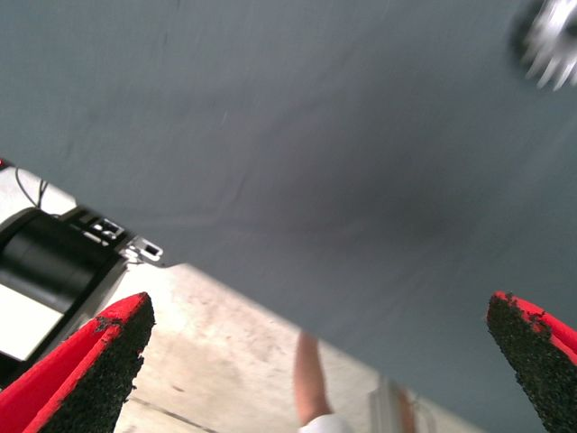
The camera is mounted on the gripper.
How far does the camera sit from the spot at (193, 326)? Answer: 69.3 in
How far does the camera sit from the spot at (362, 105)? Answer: 8.1 in
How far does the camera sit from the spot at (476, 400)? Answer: 13.6 in
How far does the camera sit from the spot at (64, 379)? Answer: 2.6 in
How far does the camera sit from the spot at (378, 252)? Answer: 10.3 in
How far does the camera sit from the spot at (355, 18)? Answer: 7.2 in
